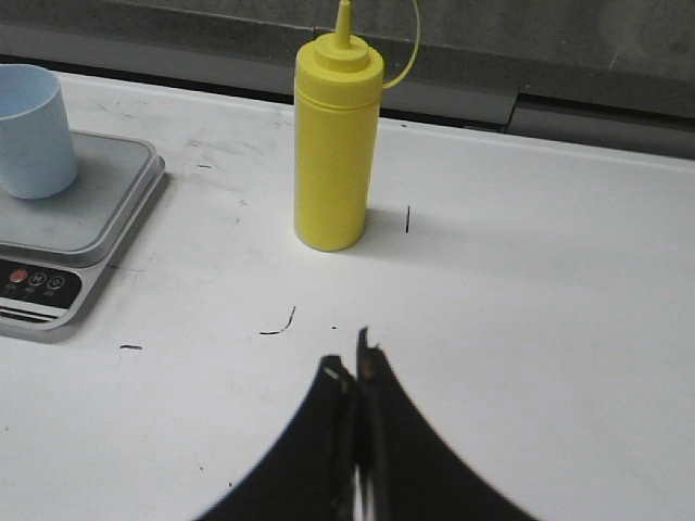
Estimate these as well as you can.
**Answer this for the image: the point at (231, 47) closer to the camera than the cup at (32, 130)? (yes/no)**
No.

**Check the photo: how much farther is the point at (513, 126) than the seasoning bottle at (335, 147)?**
About 227 millimeters.

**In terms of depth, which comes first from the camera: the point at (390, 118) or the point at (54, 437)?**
The point at (54, 437).

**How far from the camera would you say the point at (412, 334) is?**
About 410 millimeters.

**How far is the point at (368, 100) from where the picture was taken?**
About 360 millimeters.

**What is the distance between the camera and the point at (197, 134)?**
About 564 millimeters.

